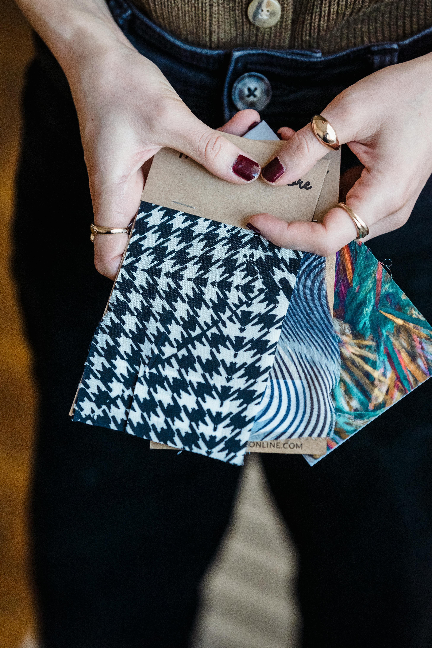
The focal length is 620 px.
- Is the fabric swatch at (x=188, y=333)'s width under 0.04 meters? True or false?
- false
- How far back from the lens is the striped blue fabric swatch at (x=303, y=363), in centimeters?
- ~28.8 centimeters
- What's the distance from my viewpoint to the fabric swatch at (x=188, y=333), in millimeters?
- ~283 millimeters
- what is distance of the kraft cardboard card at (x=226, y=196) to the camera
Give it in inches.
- ~11.4 inches
